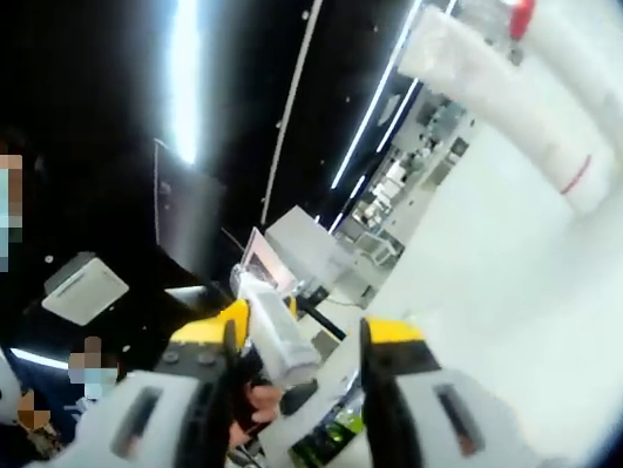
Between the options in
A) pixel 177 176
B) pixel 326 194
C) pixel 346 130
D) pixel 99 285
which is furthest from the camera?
pixel 326 194

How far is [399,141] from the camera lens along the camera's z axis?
15.816 feet

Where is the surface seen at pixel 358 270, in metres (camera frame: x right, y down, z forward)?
(0.768, 0.599, 3.958)

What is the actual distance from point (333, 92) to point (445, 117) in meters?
2.40

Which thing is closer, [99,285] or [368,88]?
[99,285]

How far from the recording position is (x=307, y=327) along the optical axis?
203.2 centimetres

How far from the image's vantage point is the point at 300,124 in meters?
3.49

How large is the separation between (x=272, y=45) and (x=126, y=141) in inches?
69.58

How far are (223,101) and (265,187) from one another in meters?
2.04

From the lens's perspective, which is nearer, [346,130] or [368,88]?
[368,88]

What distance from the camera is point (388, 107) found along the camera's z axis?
185.40 inches

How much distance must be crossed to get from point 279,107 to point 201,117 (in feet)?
3.77

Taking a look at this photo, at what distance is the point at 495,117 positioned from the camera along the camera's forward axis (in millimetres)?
115

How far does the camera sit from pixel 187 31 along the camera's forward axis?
3.925 ft

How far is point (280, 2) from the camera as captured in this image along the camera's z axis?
5.207 ft

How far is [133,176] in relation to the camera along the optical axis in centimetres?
191.1

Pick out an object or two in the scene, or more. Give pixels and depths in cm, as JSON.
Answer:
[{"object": "white tube-shaped container", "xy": [278, 340], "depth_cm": 13.7}]

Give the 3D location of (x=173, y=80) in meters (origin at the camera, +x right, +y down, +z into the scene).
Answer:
(-1.162, -1.288, 1.540)
